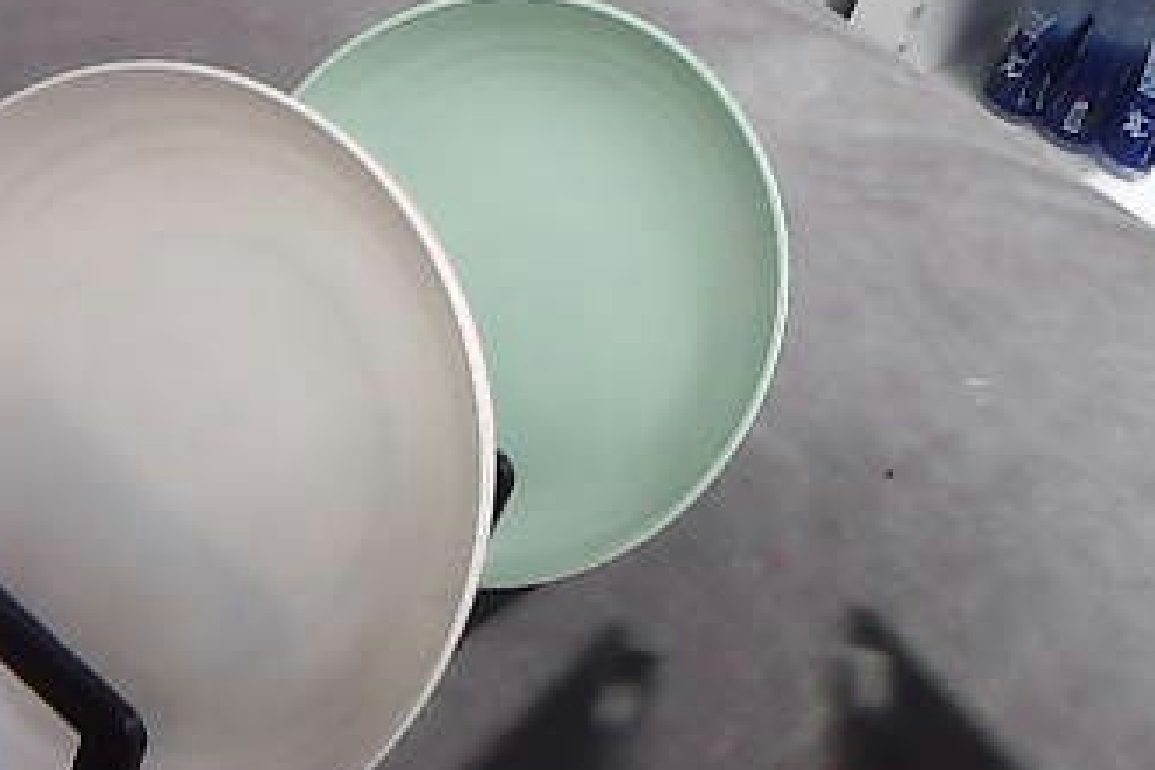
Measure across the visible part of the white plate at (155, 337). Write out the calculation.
Physical span ≈ 20.1 cm
Edges: (15, 98), (384, 746)
Span in the image = √((384 - 15)² + (746 - 98)²) = 746 px
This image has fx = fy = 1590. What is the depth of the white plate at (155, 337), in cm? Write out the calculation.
Depth = focal length · physical span / span in the image = 1590 · 20.1 / 746 = 42.8 cm
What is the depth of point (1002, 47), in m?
2.04
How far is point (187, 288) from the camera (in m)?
0.43
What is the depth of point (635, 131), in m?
0.55
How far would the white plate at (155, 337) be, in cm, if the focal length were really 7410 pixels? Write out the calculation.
Depth = focal length · physical span / span in the image = 7410 · 20.1 / 746 = 199.7 cm
